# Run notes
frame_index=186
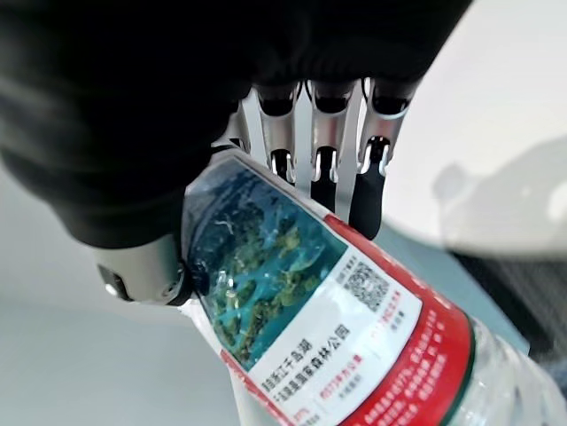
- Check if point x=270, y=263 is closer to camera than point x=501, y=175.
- yes
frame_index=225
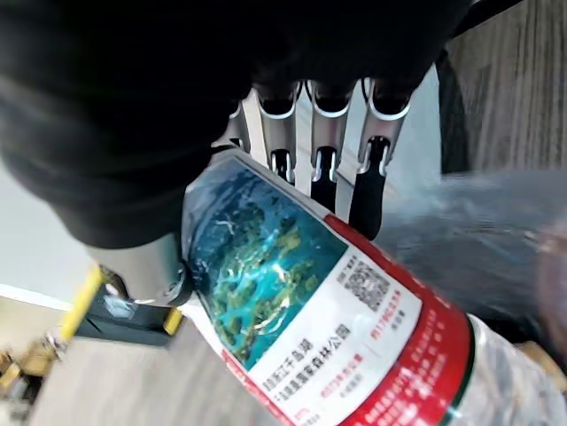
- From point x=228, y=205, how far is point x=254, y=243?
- 0.6 inches
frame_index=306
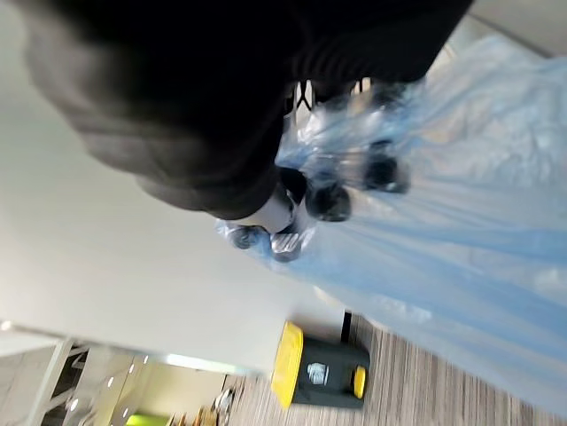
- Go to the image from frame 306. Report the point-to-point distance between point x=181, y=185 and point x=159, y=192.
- 0.3 inches
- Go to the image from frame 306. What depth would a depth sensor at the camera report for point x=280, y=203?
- 4.1 inches
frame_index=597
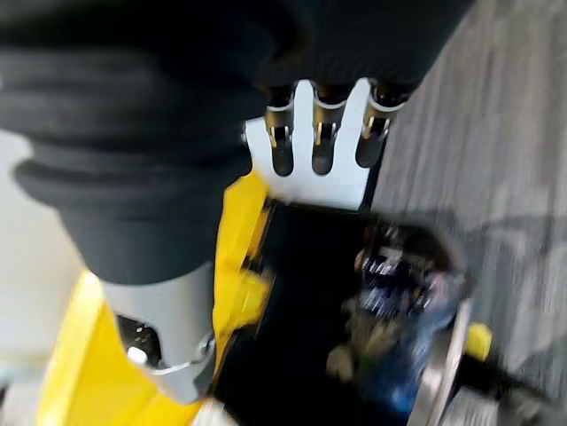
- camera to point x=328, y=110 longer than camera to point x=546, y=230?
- no
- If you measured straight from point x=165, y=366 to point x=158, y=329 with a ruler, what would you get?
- 0.5 inches
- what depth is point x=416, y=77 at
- 3.0 inches
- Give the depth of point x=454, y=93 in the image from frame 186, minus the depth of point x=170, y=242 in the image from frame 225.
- 9.1 inches
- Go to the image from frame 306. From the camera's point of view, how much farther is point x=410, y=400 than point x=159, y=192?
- 34.2 inches
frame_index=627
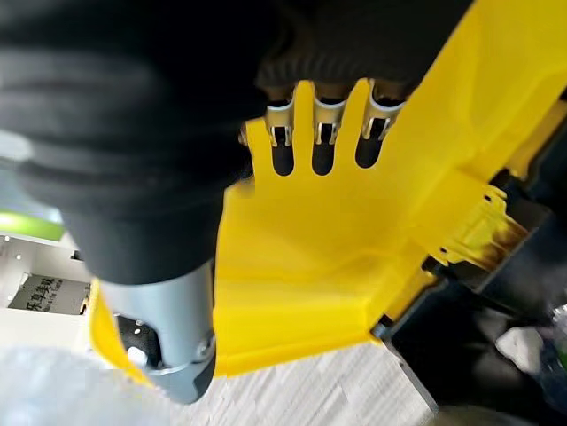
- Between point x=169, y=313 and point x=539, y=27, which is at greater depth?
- point x=539, y=27
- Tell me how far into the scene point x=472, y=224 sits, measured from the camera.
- 10.2 inches
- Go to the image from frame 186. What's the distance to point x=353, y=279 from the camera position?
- 2.9 inches
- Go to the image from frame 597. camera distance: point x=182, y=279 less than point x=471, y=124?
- yes
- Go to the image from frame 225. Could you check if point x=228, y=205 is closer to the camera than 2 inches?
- no
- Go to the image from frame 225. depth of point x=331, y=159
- 5.1 inches
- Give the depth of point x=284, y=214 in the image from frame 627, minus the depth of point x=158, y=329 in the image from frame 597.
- 5.8 inches
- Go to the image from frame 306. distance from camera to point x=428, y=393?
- 34.8 inches
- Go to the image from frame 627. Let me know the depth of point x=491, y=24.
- 7.8 inches
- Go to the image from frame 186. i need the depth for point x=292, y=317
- 2.8 inches
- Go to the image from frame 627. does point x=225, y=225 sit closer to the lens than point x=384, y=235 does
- yes
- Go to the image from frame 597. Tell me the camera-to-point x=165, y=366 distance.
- 2.9 inches
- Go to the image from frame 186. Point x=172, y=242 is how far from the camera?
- 2.9 inches
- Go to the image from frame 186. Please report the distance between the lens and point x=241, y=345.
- 3.0 inches
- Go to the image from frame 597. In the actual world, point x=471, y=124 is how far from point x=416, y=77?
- 29.7 inches
